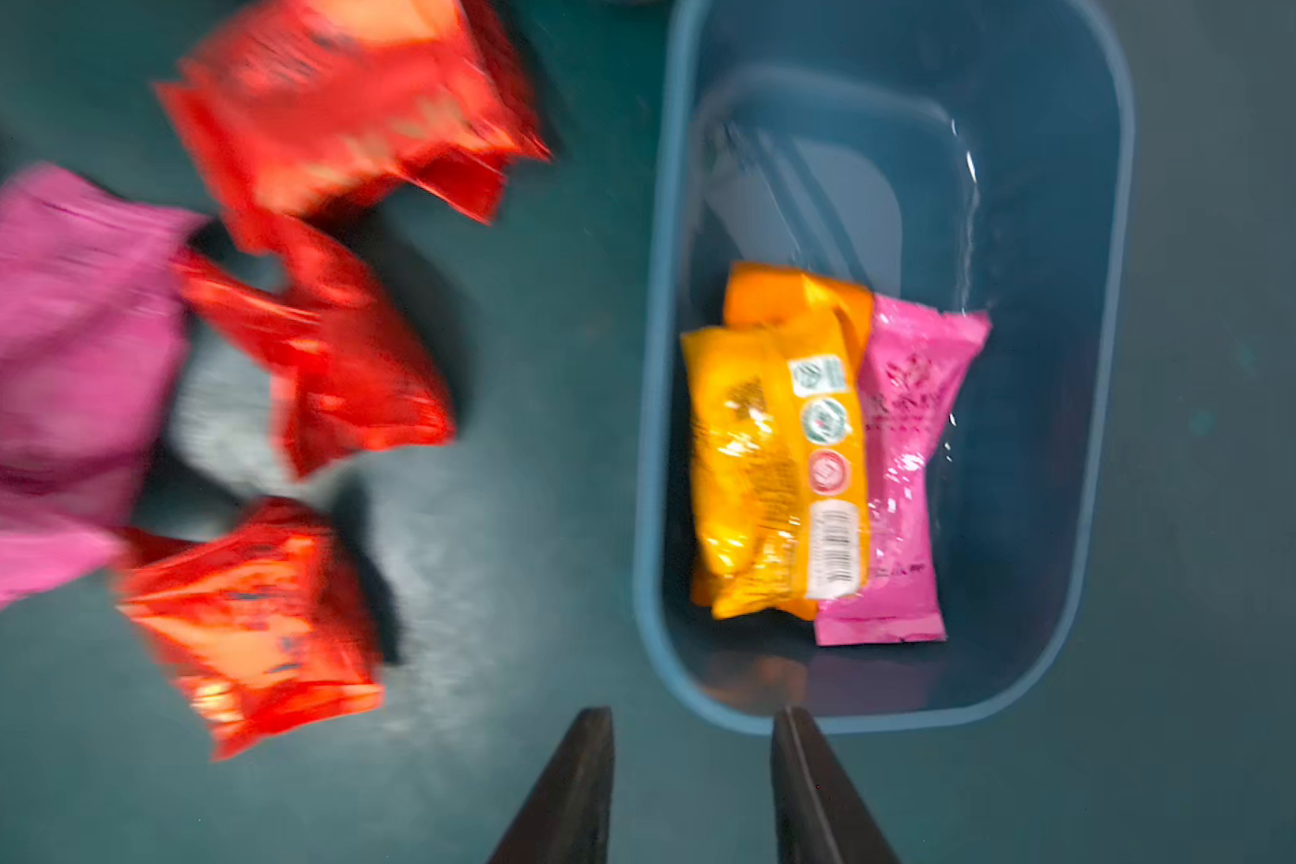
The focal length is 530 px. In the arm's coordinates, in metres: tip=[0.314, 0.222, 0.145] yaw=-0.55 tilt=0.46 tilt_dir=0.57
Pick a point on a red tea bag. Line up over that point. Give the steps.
Red tea bag: at (247, 611)
Where the gripper would land: (600, 553)
Offset right in the image ≈ -0.118 m
Offset up in the image ≈ -0.003 m
Image right, in the arm's axes = (cos(yaw), sin(yaw)) = (cos(-0.55), sin(-0.55)) = (0.853, -0.523)
Image up, in the arm's axes = (-sin(yaw), cos(yaw)) = (0.523, 0.853)
Move = offset right × image right + offset up × image up = -0.118 × (0.853, -0.523) + (-0.003) × (0.523, 0.853) = (-0.102, 0.059) m
Target = tip + move = (0.314, 0.222) + (-0.102, 0.059) = (0.212, 0.281) m
Distance to move = √((-0.102)² + 0.059²) = 0.118 m
Lined up already (within 0.02 m)? 0.118 ≥ 0.02, so no
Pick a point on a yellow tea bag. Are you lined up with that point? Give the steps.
Yellow tea bag: at (780, 463)
Where the gripper would land: (600, 553)
Offset right in the image ≈ 0.055 m
Offset up in the image ≈ 0.042 m
Image right, in the arm's axes = (cos(yaw), sin(yaw)) = (cos(-0.55), sin(-0.55)) = (0.853, -0.523)
Image up, in the arm's axes = (-sin(yaw), cos(yaw)) = (0.523, 0.853)
Move = offset right × image right + offset up × image up = 0.055 × (0.853, -0.523) + 0.042 × (0.523, 0.853) = (0.069, 0.007) m
Target = tip + move = (0.314, 0.222) + (0.069, 0.007) = (0.383, 0.229) m
Distance to move = √(0.069² + 0.007²) = 0.069 m
Lined up (within 0.02 m)? 0.069 ≥ 0.02, so no
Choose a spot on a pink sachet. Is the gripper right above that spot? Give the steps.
Pink sachet: at (922, 345)
Where the gripper would land: (600, 553)
Offset right in the image ≈ 0.121 m
Offset up in the image ≈ 0.082 m
Image right, in the arm's axes = (cos(yaw), sin(yaw)) = (cos(-0.55), sin(-0.55)) = (0.853, -0.523)
Image up, in the arm's axes = (-sin(yaw), cos(yaw)) = (0.523, 0.853)
Move = offset right × image right + offset up × image up = 0.121 × (0.853, -0.523) + 0.082 × (0.523, 0.853) = (0.146, 0.007) m
Target = tip + move = (0.314, 0.222) + (0.146, 0.007) = (0.460, 0.229) m
Distance to move = √(0.146² + 0.007²) = 0.146 m
Lined up (within 0.02 m)? 0.146 ≥ 0.02, so no
